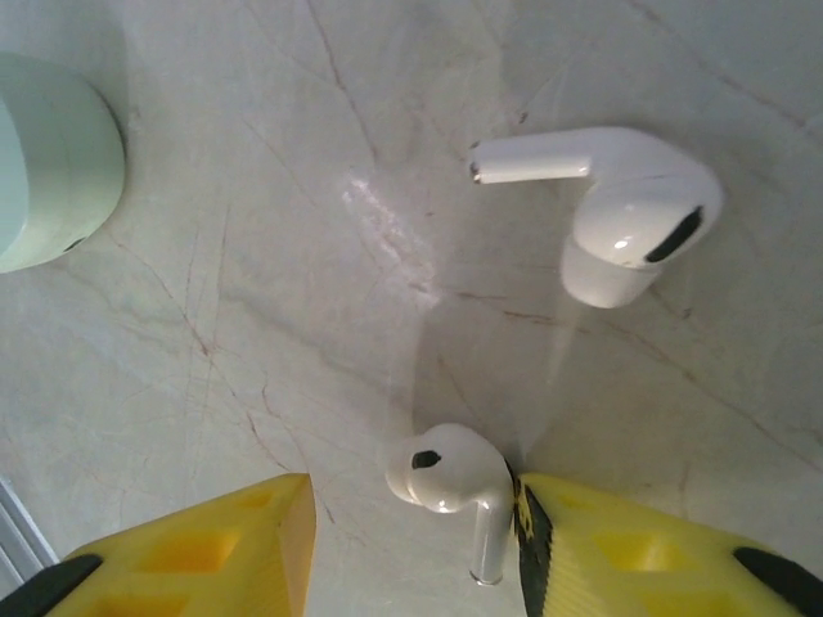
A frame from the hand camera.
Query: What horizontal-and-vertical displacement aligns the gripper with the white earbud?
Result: right by 0.6 centimeters, up by 1.0 centimeters
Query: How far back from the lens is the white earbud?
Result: about 8.5 centimeters
